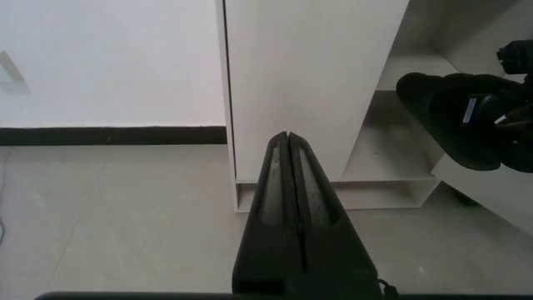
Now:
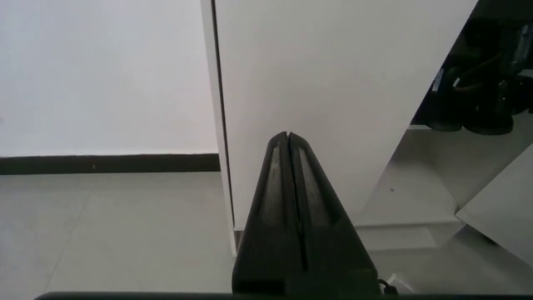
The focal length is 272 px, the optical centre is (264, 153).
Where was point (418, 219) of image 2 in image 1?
[397, 176]
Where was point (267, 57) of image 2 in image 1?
[266, 17]
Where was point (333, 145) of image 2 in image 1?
[319, 96]
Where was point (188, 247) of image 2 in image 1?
[196, 206]
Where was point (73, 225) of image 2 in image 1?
[92, 189]
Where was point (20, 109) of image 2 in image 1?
[47, 83]
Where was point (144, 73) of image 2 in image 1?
[158, 50]
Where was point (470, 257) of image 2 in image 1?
[446, 215]
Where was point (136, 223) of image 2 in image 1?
[149, 187]
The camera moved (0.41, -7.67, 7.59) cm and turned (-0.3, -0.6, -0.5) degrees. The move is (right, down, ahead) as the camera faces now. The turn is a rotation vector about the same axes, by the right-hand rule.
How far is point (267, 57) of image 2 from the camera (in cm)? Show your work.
In image 1: (266, 17)
Lens distortion: small
With the camera's turn undone = (266, 17) rotated by (0.3, 0.6, 0.5) degrees = (270, 15)
Disparity in y = 15 − 57 = -42 px
Pixels from centre = 15 − 153 = -138 px
Depth = (focal length × move down − pixels from centre × move ahead) / disparity = (272 × (-7.67) − (-138) × 7.59) / (-42) = (-2086.24 − (-1047.42)) / (-42) = -1038.82 / (-42) = 24.7 cm
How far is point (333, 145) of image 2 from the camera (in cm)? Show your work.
In image 1: (319, 96)
Lens distortion: small
With the camera's turn undone = (319, 96) rotated by (0.3, 0.6, 0.5) degrees = (323, 95)
Disparity in y = 95 − 145 = -50 px
Pixels from centre = 95 − 153 = -58 px
Depth = (focal length × move down − pixels from centre × move ahead) / disparity = (272 × (-7.67) − (-58) × 7.59) / (-50) = (-2086.24 − (-440.22)) / (-50) = -1646.02 / (-50) = 32.9 cm
